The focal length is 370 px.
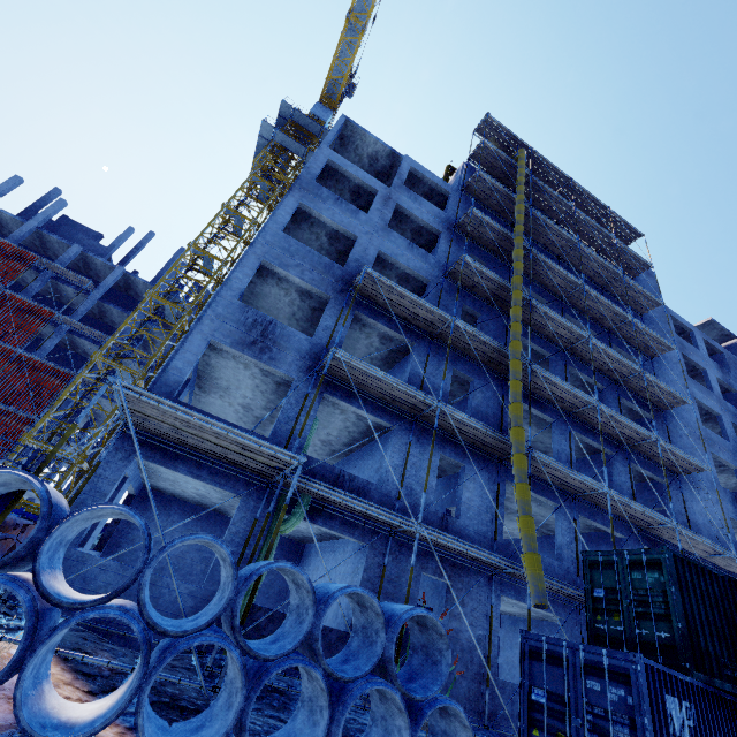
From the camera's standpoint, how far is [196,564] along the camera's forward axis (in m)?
15.5

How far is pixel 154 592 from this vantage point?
27.6 feet

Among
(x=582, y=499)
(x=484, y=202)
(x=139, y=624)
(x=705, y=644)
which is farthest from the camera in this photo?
(x=484, y=202)

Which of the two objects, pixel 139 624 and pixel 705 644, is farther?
pixel 705 644

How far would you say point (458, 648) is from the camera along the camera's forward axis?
35.8ft

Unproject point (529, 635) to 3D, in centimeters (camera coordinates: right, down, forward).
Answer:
(367, 610, 843)

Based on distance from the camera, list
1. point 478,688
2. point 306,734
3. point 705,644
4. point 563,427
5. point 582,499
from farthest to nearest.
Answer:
point 563,427 > point 582,499 > point 478,688 > point 705,644 > point 306,734

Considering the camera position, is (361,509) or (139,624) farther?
(361,509)

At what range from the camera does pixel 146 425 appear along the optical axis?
901cm

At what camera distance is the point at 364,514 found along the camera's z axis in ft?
34.9

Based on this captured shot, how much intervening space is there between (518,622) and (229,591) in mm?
20146

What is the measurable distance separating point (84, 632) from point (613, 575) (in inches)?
494

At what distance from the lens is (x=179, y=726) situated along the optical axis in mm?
5000

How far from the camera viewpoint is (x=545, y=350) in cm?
1955

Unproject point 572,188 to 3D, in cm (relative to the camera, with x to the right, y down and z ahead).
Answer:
(1487, -1311, 2681)

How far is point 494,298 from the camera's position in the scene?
1838 cm

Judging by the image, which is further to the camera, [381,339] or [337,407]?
[381,339]

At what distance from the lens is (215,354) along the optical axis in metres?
13.3

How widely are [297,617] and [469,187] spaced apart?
917 inches

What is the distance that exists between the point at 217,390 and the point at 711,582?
17120 mm

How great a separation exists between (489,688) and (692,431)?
21.3m

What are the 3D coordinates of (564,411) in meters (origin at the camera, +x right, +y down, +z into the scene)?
(9.40, 2.07, 17.64)

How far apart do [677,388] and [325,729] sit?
95.4ft
